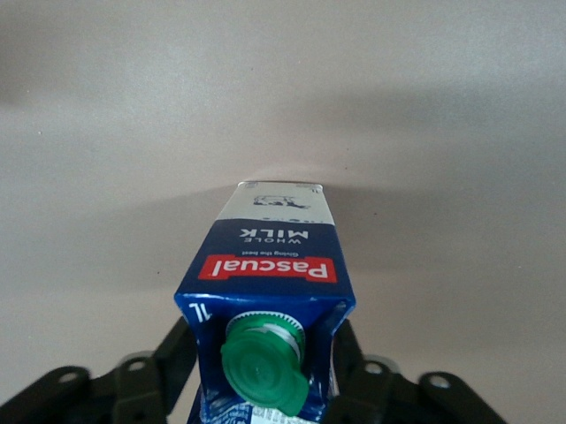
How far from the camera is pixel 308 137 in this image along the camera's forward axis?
0.963 ft

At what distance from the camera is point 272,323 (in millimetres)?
123

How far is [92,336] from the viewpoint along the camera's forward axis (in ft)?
1.177

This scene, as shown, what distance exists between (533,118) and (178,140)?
303mm

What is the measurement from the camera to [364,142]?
295 mm

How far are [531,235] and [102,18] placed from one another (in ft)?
1.366

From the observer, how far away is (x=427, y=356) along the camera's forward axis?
36.4 centimetres

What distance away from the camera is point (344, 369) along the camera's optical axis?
0.124 meters

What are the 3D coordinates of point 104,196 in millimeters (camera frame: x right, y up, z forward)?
(-165, 18, 311)

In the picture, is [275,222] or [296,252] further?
[275,222]

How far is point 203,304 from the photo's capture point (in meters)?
0.126

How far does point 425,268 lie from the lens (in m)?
0.332

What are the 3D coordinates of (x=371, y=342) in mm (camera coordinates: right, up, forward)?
(90, -133, 359)

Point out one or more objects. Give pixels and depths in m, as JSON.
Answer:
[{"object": "carton", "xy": [273, 257], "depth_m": 0.153}]

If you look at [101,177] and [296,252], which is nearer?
[296,252]

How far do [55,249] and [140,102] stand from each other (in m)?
0.168

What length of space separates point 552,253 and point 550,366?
136 millimetres

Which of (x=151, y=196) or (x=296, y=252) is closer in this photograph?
(x=296, y=252)
